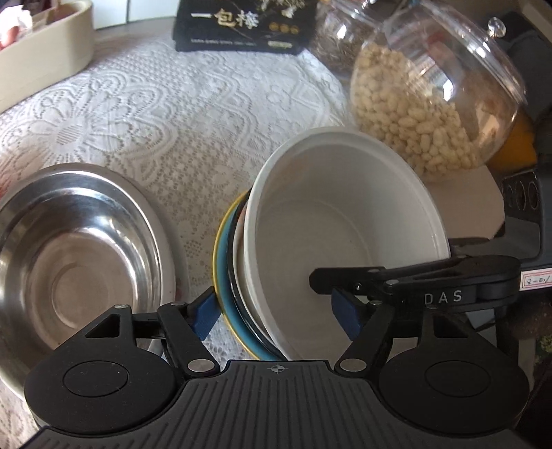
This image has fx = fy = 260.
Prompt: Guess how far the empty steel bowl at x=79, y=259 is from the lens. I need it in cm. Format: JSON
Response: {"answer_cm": 16.6}

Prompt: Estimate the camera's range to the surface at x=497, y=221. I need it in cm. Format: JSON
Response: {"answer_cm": 48.9}

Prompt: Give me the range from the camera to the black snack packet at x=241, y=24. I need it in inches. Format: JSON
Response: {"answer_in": 12.6}

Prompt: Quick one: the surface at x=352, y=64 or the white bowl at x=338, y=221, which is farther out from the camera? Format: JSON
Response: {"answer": "surface at x=352, y=64"}

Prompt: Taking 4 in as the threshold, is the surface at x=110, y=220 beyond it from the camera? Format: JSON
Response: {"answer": true}

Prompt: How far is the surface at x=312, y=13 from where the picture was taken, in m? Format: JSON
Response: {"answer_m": 0.345}

